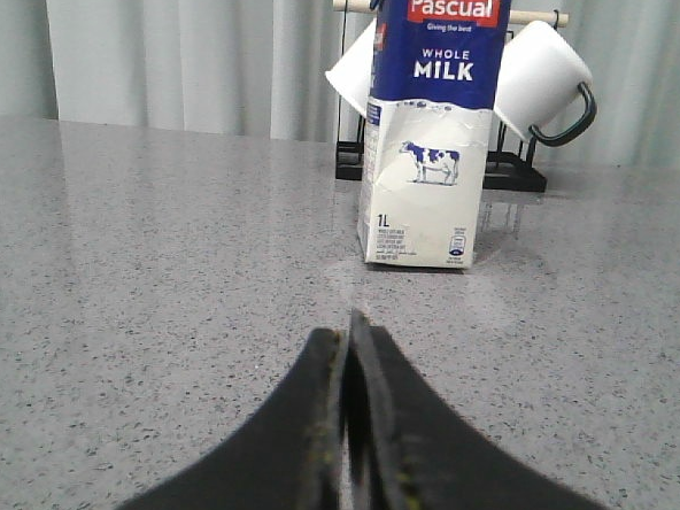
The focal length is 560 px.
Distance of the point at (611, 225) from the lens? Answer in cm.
51.0 centimeters

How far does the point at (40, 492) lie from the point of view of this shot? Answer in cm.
20.1 centimeters

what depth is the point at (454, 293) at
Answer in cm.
36.1 centimeters

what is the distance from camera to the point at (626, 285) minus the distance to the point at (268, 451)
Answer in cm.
31.7 centimeters

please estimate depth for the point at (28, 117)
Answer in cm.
77.6 centimeters

